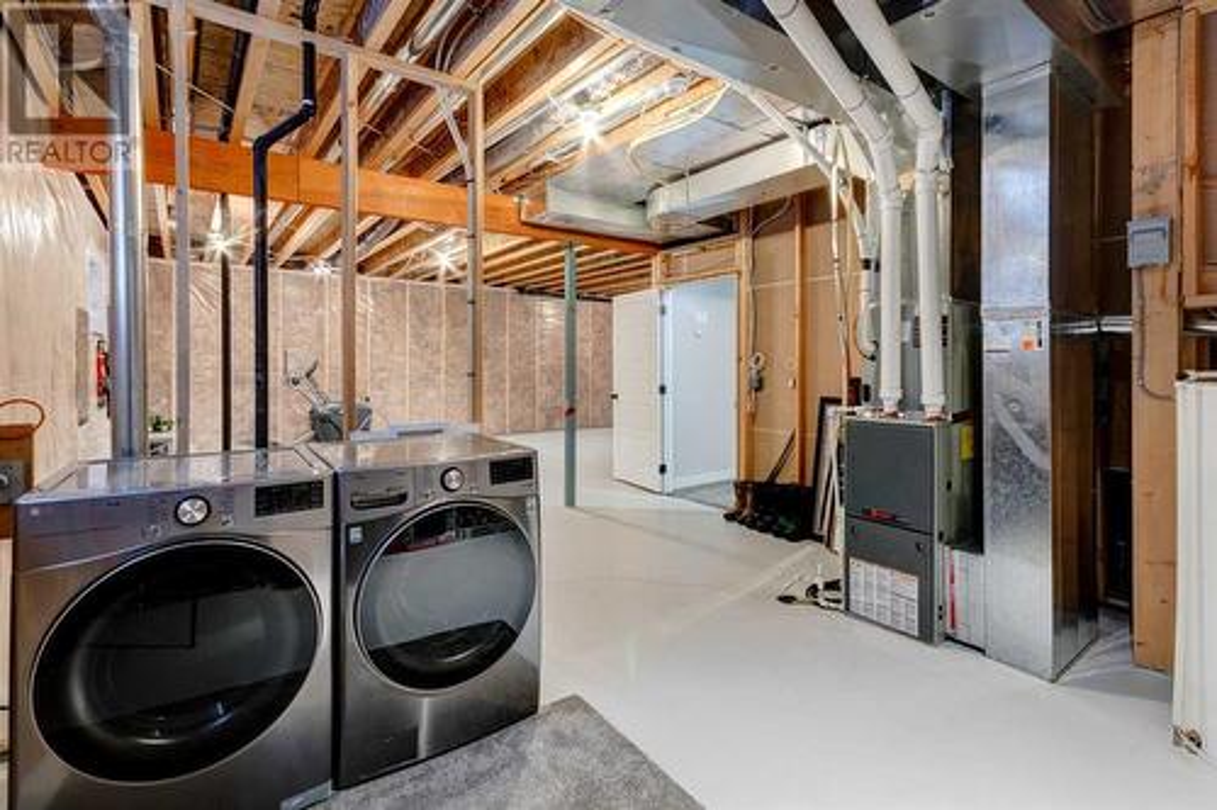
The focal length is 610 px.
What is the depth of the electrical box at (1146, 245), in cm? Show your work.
Opposite edges: (1149, 215), (1149, 267)
True size ≈ 19.3 cm
Size in the image = 267 − 215 = 52 px
Depth = focal length × true size / size in the image = 610 × 19.3 / 52 = 226.4 cm
